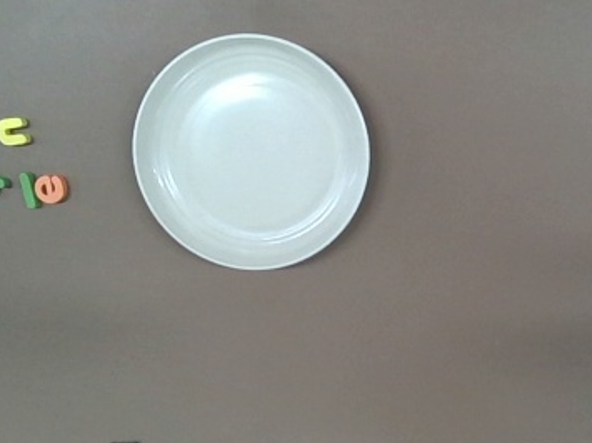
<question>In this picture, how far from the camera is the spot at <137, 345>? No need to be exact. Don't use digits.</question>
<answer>six hundred twenty-six millimetres</answer>
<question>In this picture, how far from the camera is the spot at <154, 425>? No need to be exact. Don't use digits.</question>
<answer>six hundred thirty-eight millimetres</answer>
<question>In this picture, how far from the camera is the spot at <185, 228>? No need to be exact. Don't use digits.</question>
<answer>five hundred eighty-three millimetres</answer>
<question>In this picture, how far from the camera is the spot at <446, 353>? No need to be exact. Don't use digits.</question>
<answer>five hundred eighty-three millimetres</answer>
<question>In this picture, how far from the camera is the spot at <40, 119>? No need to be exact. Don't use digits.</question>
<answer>five hundred ninety-eight millimetres</answer>
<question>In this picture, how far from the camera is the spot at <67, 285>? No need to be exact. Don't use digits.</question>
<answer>six hundred twenty-five millimetres</answer>
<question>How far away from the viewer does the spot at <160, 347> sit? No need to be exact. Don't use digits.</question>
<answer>six hundred twenty-three millimetres</answer>
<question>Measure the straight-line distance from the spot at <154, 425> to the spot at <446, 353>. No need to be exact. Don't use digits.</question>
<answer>two hundred eighty-eight millimetres</answer>
